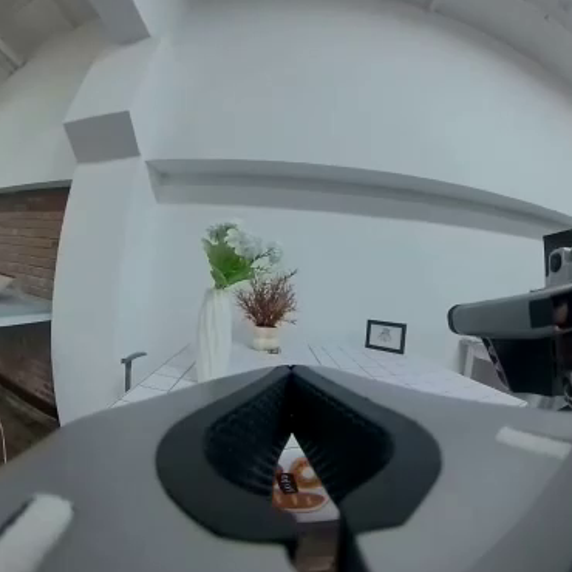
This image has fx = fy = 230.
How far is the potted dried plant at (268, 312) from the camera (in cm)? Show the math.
Physical span ~ 17.8 cm
Endpoints: (243, 312), (294, 312)
Apparent span = 294 - 243 = 51 px
Depth = focal length * physical span / apparent span = 230 * 17.8 / 51 = 80.3 cm
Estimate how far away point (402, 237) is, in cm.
106.0
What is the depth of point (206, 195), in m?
1.051
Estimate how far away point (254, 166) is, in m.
0.971
